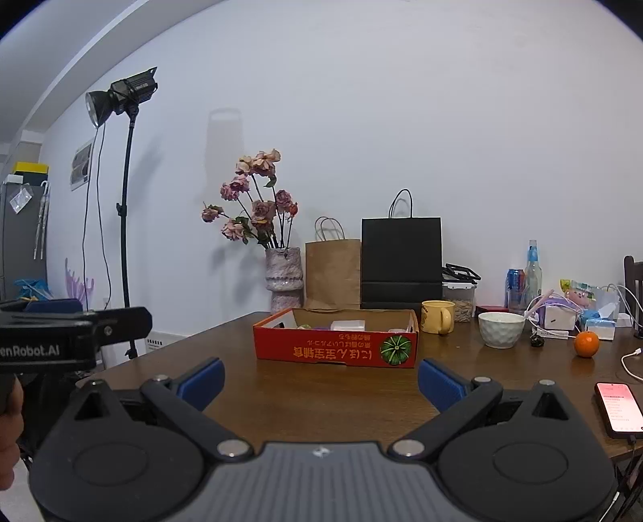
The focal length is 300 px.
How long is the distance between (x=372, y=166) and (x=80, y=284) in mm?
2068

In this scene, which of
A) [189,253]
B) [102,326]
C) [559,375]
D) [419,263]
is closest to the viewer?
[102,326]

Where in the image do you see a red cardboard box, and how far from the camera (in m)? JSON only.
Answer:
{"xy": [336, 349], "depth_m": 0.561}

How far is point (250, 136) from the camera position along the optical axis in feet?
3.655

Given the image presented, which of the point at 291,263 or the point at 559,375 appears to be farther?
the point at 291,263

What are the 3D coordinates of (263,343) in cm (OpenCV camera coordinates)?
(-12.0, 10.7, 59.7)

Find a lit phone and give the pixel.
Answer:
(617,406)

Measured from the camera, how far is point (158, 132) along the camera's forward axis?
4.171 feet

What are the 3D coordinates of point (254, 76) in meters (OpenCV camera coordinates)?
(-0.308, -0.968, 1.075)

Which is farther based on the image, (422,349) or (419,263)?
(419,263)

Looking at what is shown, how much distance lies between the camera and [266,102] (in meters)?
1.073

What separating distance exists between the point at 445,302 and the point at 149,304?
1400mm

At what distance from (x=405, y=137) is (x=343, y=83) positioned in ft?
1.128

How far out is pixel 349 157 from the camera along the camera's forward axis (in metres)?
1.005

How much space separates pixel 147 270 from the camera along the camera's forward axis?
137.8 cm

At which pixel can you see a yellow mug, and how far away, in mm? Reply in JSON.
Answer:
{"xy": [437, 316], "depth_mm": 748}

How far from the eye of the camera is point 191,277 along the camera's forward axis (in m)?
1.287

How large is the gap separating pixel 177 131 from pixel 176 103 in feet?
0.618

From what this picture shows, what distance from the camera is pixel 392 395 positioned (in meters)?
0.432

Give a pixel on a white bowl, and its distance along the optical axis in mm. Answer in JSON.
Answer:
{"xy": [500, 329], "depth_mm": 570}

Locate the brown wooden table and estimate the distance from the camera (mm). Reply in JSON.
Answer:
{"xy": [318, 398], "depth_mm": 434}

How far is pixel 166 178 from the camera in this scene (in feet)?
4.193
